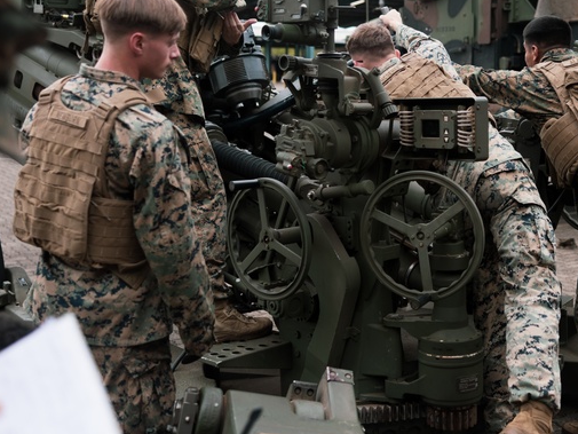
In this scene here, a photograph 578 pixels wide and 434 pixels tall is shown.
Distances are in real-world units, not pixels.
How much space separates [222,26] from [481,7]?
5551 mm

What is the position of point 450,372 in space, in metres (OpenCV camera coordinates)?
(0.65, 0.62, 3.82)

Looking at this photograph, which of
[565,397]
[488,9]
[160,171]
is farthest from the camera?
[488,9]

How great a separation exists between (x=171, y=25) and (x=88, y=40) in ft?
9.21

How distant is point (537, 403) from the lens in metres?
3.52

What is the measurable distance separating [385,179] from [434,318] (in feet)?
2.17

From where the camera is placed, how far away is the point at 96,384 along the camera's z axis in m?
1.29

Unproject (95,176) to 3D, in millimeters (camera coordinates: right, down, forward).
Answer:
(-572, -122, 2933)

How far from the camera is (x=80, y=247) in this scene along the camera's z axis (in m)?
2.98

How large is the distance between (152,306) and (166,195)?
40 cm

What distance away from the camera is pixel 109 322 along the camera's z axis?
3061 millimetres

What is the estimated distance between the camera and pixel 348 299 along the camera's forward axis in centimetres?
411

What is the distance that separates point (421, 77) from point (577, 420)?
1.88 meters

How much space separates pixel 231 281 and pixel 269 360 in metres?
0.98

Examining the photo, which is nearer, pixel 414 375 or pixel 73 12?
pixel 414 375

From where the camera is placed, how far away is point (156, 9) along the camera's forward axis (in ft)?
9.81

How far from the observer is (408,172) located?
3.85m

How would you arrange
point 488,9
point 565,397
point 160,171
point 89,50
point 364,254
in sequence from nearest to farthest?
1. point 160,171
2. point 364,254
3. point 565,397
4. point 89,50
5. point 488,9

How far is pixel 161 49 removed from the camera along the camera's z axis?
3057 millimetres

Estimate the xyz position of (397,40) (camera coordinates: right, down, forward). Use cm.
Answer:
(63, -103, 553)

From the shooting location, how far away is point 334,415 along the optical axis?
2854 mm

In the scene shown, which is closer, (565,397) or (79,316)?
(79,316)
